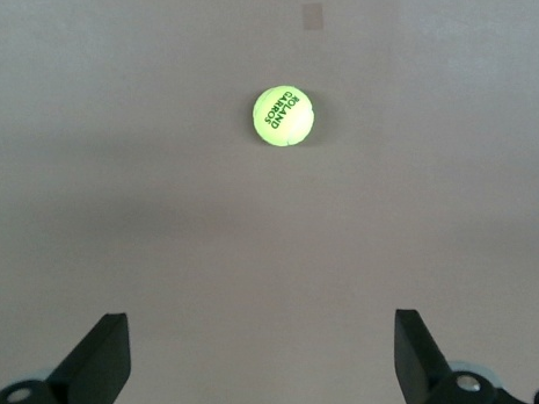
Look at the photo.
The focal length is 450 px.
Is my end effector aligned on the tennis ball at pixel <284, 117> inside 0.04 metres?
No
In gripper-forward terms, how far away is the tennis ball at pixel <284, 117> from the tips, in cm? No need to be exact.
33 centimetres
